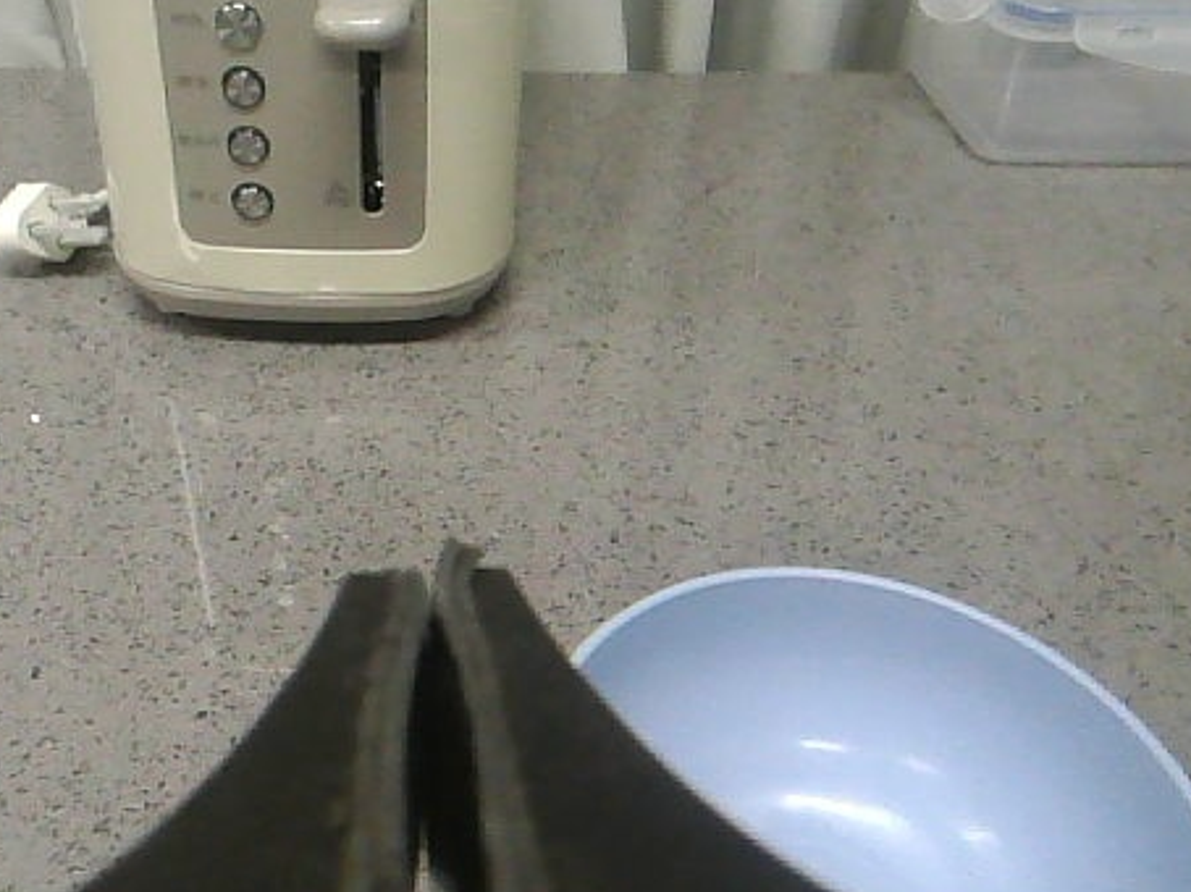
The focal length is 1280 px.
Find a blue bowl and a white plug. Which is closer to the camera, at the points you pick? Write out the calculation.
Blue bowl: at (885, 733), depth ~ 31.5 cm
White plug: at (40, 221), depth ~ 50.5 cm
Compare the depths: 31.5 < 50.5
Closer: blue bowl
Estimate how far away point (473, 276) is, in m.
0.466
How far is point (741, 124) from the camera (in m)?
0.632
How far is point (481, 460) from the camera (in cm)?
42.5
